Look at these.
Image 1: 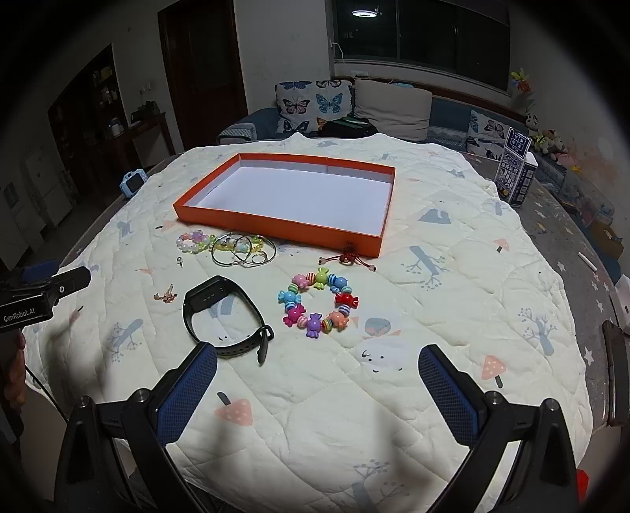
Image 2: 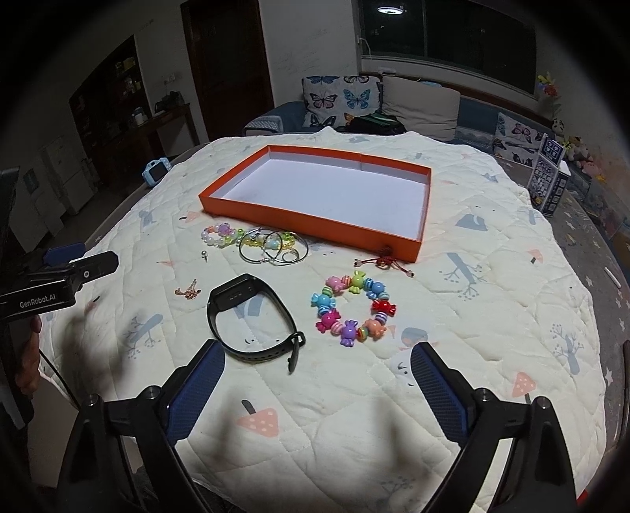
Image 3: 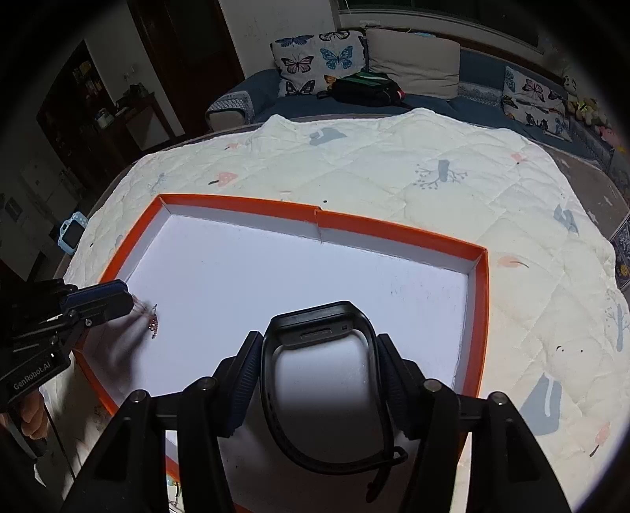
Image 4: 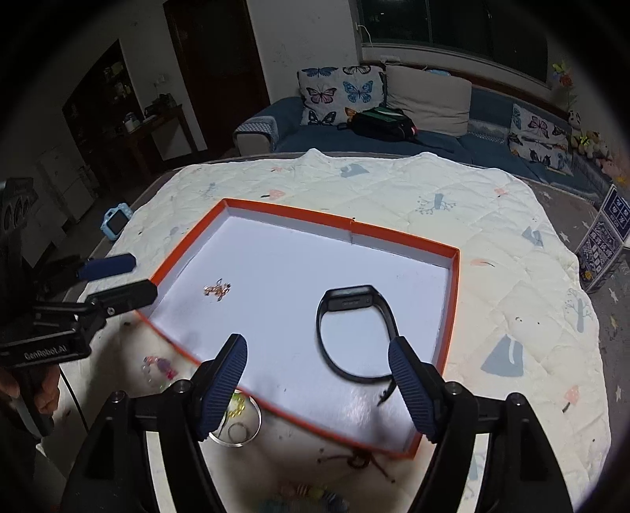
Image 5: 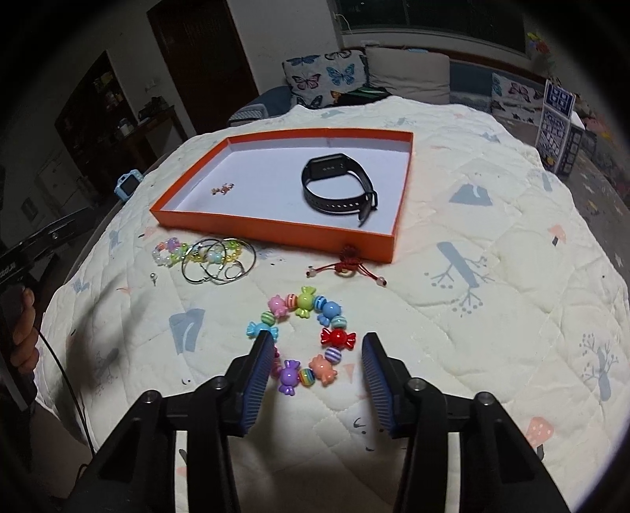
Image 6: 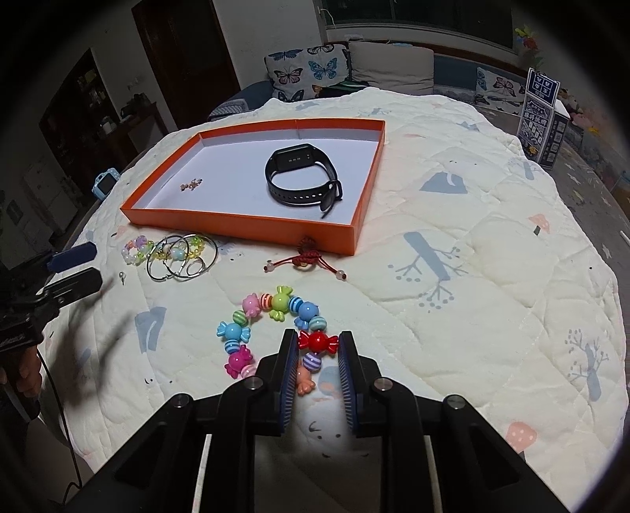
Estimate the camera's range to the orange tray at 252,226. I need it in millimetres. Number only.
175

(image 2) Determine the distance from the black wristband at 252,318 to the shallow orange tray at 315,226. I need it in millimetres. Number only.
117

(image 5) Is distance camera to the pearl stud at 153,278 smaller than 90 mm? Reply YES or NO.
NO

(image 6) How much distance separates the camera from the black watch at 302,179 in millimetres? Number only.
232

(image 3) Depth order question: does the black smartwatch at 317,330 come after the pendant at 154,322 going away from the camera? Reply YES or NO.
NO

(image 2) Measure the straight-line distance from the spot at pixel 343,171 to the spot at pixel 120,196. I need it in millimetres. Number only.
3287

